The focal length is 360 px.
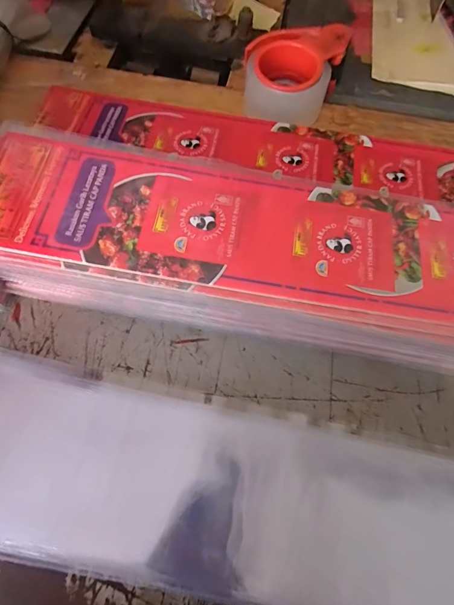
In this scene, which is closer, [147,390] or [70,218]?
[70,218]

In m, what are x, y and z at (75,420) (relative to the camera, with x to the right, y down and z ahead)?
(-0.123, 0.096, 0.295)

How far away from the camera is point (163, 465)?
30.2 cm

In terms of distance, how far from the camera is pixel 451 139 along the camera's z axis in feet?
1.50

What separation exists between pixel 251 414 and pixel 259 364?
45mm

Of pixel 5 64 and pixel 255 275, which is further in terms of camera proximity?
pixel 5 64

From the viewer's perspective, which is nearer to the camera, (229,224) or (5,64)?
(229,224)

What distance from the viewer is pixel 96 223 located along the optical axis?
271 millimetres

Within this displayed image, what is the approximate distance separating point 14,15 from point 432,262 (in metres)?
0.59

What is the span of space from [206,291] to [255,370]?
0.11 meters

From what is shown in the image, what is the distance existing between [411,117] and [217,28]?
29.0cm

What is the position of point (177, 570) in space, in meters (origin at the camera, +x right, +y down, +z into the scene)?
(-0.038, 0.203, 0.275)

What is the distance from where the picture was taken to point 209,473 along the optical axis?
1.013ft

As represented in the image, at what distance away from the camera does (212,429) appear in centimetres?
31.9

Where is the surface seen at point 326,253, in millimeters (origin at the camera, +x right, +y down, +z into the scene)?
(77, -38, 279)

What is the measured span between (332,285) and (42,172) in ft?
0.79

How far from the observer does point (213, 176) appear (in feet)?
0.97

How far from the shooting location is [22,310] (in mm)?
351

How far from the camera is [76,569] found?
267mm

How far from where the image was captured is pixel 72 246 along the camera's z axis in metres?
0.26

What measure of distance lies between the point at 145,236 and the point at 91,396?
14.3 centimetres
